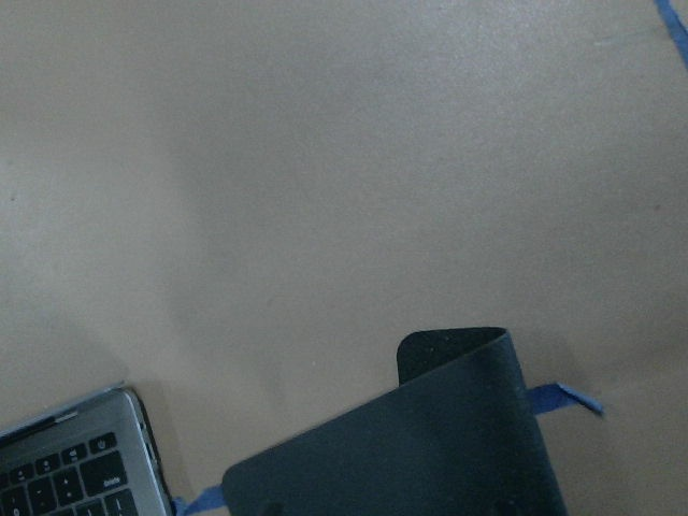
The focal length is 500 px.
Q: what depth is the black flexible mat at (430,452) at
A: about 19.5 centimeters
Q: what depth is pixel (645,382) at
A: about 18.2 centimeters
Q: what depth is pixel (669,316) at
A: about 18.0 centimeters
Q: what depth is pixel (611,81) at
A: about 19.0 centimeters
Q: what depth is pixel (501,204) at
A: about 20.1 centimeters
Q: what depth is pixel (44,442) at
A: about 25.6 centimeters
